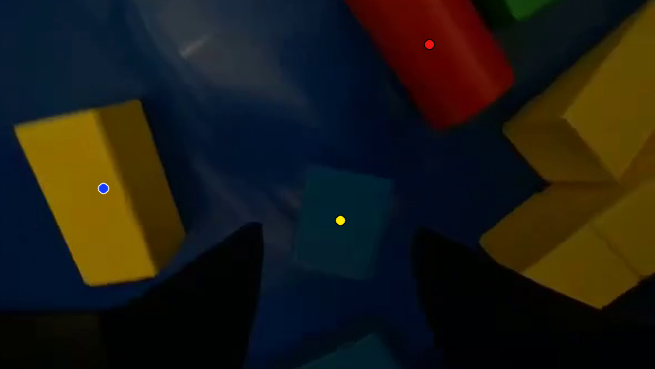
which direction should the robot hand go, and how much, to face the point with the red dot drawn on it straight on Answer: right: 2.7cm, then up: 5.5cm
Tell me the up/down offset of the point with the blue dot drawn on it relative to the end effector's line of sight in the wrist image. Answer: up: 1.0cm
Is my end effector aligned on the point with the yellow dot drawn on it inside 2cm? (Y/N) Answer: Y
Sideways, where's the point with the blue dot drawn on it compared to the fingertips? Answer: left: 8.0cm
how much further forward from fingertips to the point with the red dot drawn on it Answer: approx. 2.1cm
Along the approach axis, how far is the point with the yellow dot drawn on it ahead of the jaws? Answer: approx. 2.9cm
